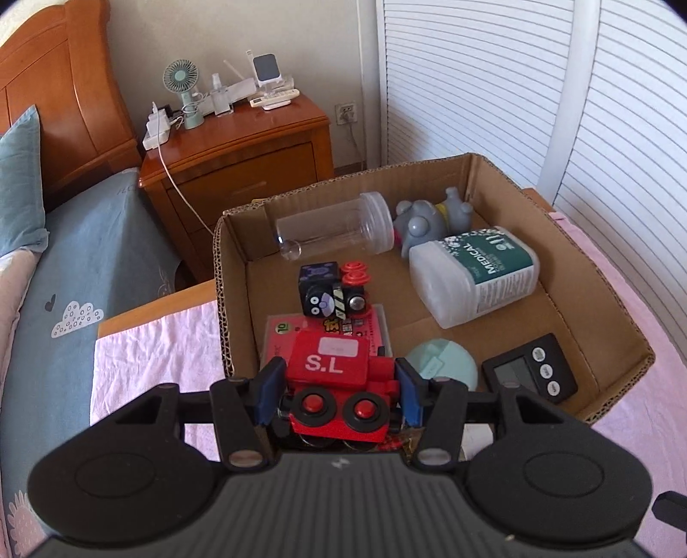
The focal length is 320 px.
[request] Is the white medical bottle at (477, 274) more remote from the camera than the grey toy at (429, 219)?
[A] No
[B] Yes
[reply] [A] No
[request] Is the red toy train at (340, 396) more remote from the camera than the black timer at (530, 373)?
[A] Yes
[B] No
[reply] [B] No
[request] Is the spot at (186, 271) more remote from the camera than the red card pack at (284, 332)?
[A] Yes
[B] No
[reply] [A] Yes
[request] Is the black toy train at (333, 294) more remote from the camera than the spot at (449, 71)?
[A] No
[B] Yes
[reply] [A] No
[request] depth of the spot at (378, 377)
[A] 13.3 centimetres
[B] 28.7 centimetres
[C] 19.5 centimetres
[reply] [A] 13.3 centimetres
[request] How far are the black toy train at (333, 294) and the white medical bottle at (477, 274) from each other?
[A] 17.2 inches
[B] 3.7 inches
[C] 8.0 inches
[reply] [B] 3.7 inches
